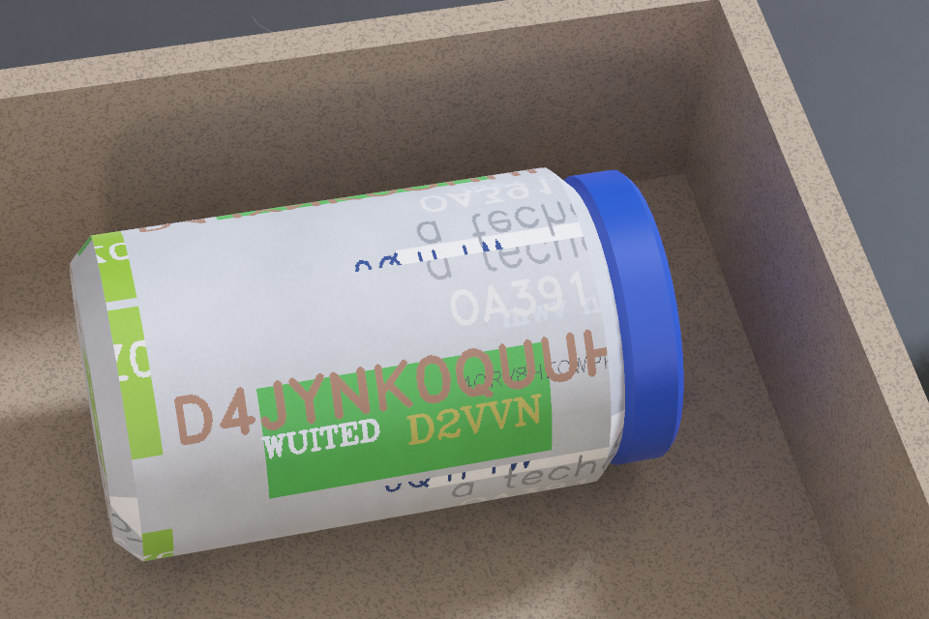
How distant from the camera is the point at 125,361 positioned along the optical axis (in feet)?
1.789

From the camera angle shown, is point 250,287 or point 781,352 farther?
point 781,352

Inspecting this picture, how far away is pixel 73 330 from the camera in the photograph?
2.116 feet

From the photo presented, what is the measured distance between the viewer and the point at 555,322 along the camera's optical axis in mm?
563

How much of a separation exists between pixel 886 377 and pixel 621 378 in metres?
0.063

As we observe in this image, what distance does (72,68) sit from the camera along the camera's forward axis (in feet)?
1.987

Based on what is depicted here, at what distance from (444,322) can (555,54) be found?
0.356 feet

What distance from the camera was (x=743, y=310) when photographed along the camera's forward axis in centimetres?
65.5

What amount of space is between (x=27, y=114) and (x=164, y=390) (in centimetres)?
10.0

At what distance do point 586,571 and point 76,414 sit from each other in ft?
0.462

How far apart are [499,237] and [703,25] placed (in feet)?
0.354

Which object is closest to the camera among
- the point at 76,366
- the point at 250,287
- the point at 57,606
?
the point at 250,287

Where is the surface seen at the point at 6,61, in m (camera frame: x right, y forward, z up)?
(-0.136, 0.706, 0.074)

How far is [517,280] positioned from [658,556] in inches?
3.68

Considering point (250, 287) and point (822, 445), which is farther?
point (822, 445)

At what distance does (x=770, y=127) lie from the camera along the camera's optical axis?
607 millimetres

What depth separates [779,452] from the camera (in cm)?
63.3

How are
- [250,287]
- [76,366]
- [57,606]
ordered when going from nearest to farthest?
[250,287] < [57,606] < [76,366]

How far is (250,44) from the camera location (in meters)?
0.614

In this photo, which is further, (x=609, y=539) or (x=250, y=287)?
(x=609, y=539)

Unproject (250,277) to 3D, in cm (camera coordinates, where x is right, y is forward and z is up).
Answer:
(-5.0, 55.8, 0.8)

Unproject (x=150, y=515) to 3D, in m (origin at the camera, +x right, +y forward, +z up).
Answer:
(-0.073, 0.556, -0.048)

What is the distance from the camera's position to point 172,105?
2.019 feet
